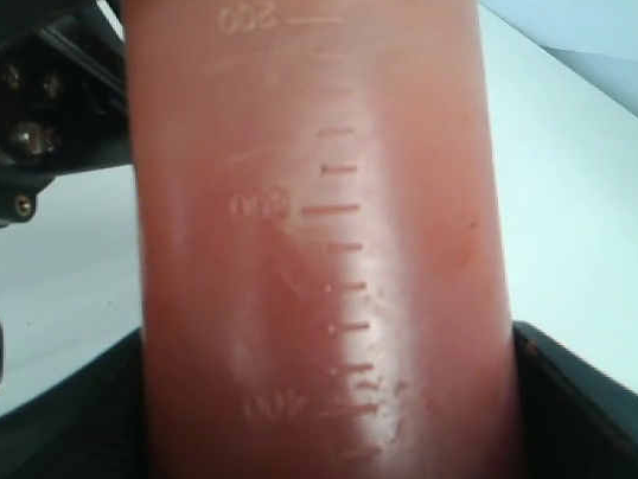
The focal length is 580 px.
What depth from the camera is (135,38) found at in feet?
0.310

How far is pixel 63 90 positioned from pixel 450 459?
0.118 meters

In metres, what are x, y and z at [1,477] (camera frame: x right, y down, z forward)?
(-0.034, 0.026, 0.065)

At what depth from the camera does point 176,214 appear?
86mm

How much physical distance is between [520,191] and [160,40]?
1.145 ft

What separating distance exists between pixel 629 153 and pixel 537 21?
0.157m

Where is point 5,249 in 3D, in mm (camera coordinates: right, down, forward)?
(-191, 6, 362)

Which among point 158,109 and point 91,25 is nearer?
point 158,109

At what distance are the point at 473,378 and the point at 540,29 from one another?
1.641 feet

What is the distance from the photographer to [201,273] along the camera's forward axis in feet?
0.278

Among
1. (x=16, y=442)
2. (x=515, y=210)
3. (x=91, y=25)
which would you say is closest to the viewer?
(x=16, y=442)

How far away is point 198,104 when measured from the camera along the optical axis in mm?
85

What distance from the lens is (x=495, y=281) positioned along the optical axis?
0.302 ft

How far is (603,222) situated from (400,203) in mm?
347

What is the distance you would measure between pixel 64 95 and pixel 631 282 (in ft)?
1.084

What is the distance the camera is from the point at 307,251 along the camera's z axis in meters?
0.079

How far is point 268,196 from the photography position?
0.262ft

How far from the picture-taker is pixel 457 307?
0.084m

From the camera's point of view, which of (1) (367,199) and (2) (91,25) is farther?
(2) (91,25)

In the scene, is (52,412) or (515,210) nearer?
(52,412)

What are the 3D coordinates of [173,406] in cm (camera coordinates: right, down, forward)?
(-2.2, 2.5, 8.9)

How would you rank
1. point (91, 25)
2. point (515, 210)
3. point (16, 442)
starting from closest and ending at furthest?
1. point (16, 442)
2. point (91, 25)
3. point (515, 210)

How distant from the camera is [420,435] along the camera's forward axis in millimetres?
74
